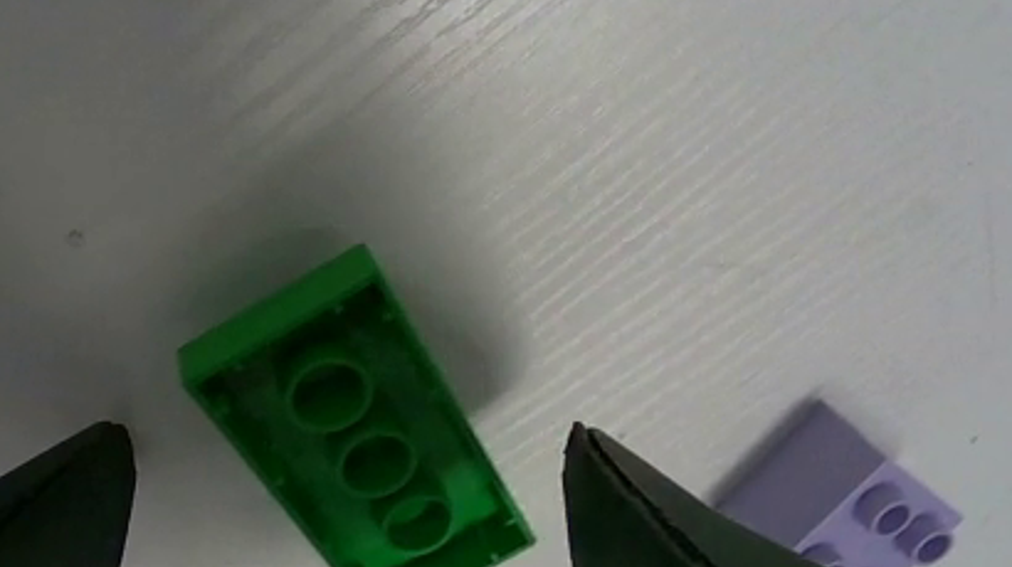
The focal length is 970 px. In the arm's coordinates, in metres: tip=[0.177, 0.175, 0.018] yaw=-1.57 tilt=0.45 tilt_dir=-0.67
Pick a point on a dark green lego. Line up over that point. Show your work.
Dark green lego: at (322, 385)
Where the gripper would land: (344, 444)
Gap right in the image ≈ -0.003 m
Gap up in the image ≈ 0.011 m
Image right, in the arm's axes = (cos(yaw), sin(yaw)) = (cos(-1.57), sin(-1.57)) = (0.001, -1.000)
Image up, in the arm's axes = (-sin(yaw), cos(yaw)) = (1.000, 0.001)
Move = gap right × image right + gap up × image up = -0.003 × (0.001, -1.000) + 0.011 × (1.000, 0.001) = (0.011, 0.003) m
Goal = tip + move = (0.177, 0.175) + (0.011, 0.003) = (0.188, 0.178) m
Length of the move = √(0.011² + 0.003²) = 0.011 m
Lined up to begin with (within 0.02 m)? 0.011 < 0.02, so yes
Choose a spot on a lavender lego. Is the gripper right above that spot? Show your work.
Lavender lego: at (825, 494)
Where the gripper would land: (344, 444)
Gap right in the image ≈ 0.089 m
Gap up in the image ≈ -0.025 m
Image right, in the arm's axes = (cos(yaw), sin(yaw)) = (cos(-1.57), sin(-1.57)) = (0.001, -1.000)
Image up, in the arm's axes = (-sin(yaw), cos(yaw)) = (1.000, 0.001)
Move = gap right × image right + gap up × image up = 0.089 × (0.001, -1.000) + (-0.025) × (1.000, 0.001) = (-0.025, -0.089) m
Goal = tip + move = (0.177, 0.175) + (-0.025, -0.089) = (0.152, 0.086) m
Length of the move = √((-0.025)² + (-0.089)²) = 0.092 m
Lined up (within 0.02 m)? 0.092 ≥ 0.02, so no
